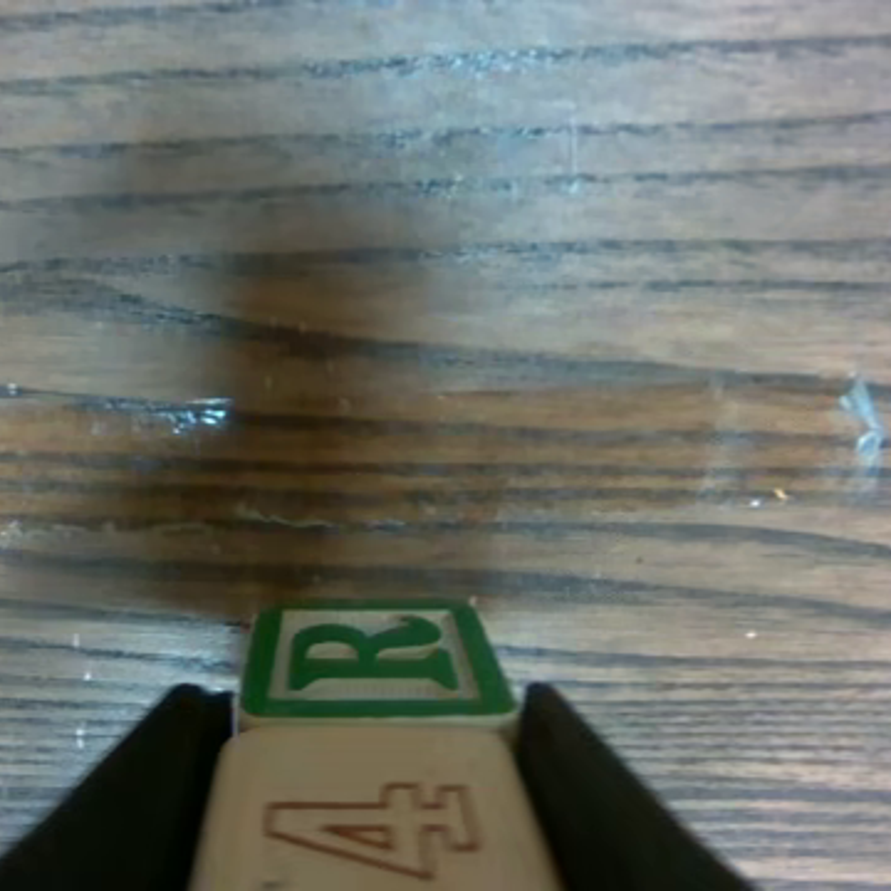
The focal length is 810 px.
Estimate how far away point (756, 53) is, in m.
0.099
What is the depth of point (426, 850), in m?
0.064
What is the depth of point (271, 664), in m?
0.092
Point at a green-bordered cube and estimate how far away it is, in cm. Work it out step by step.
Location: (357, 659)
Edges: (248, 663), (496, 663)
Apparent size = 496 - 248 = 248 px
Physical size ≈ 2.9 cm
Depth = focal length × physical size / apparent size = 810 × 2.9 / 248 = 9.5 cm
